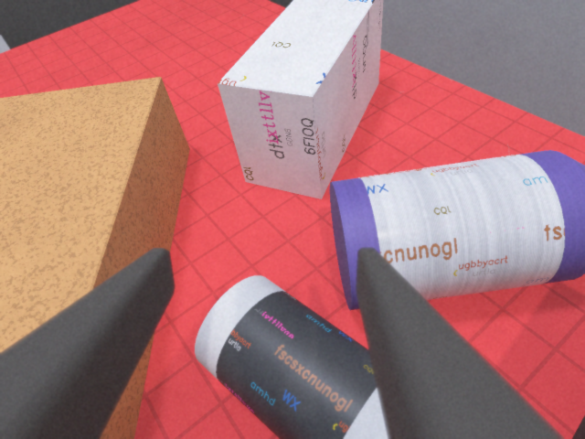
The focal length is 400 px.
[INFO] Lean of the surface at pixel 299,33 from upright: 90°
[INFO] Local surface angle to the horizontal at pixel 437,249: 48°
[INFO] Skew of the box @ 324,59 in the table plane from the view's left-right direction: 67°
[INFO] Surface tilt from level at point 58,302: 0°
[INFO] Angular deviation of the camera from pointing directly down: 41°
